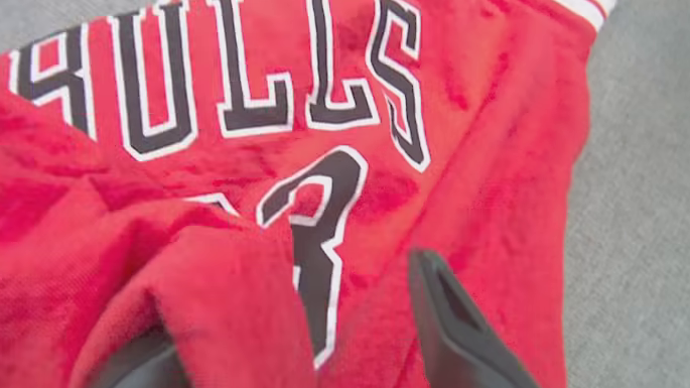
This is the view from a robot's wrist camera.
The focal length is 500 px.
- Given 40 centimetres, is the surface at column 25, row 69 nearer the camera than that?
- Yes.
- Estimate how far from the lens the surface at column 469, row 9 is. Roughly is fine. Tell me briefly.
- The camera is 22 centimetres from the surface at column 469, row 9.
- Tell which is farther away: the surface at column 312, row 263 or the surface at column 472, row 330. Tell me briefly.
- the surface at column 312, row 263
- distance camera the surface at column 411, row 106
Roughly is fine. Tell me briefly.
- Estimated at 20 centimetres.
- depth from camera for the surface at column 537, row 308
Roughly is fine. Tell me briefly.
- Depth: 17 centimetres.
